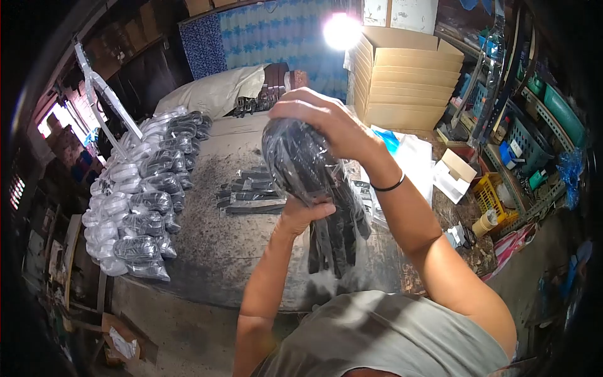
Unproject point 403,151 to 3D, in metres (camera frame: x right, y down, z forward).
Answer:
(0.536, -0.217, 0.917)

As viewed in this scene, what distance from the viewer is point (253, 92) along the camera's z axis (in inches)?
46.56

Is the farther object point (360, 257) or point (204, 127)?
point (204, 127)

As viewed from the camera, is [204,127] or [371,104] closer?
[371,104]

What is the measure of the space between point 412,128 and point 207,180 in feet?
4.149

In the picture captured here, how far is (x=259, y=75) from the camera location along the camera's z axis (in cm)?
114.3

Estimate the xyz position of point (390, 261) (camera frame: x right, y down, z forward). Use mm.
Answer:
(329, 263, 644)

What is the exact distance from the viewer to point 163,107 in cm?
124.0

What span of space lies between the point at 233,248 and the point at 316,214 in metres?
0.556

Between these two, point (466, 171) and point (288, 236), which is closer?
point (288, 236)

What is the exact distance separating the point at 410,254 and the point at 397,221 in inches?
2.89

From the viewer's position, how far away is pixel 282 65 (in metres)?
1.235

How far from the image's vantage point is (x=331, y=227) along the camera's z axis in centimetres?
34.6

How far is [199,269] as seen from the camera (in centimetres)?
67.3

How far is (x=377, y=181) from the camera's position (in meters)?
0.265

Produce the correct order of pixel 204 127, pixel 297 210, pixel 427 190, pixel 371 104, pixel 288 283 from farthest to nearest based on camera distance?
1. pixel 204 127
2. pixel 371 104
3. pixel 427 190
4. pixel 288 283
5. pixel 297 210

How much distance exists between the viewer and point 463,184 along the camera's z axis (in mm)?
718

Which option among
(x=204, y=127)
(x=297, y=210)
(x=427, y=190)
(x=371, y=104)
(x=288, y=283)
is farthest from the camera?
(x=204, y=127)

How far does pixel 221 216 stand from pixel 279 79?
1.025 meters

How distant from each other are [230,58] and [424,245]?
2297 millimetres

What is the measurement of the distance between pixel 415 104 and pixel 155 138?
157.7cm

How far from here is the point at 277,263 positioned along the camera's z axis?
1.127 ft

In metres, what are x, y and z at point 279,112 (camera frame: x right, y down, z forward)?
(-0.029, -0.095, 0.215)
